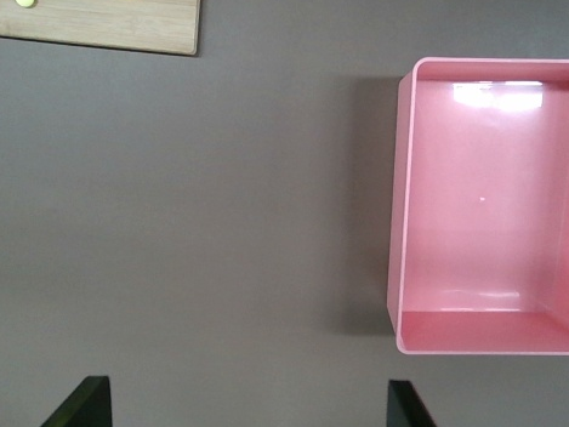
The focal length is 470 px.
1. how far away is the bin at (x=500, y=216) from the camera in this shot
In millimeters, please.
596 mm
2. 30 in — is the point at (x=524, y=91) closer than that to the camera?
yes
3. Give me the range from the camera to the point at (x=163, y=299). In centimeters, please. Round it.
62 cm
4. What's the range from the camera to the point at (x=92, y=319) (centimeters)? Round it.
63 cm
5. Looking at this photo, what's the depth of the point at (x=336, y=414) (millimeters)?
654 mm
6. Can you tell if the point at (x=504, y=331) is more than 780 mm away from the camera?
no
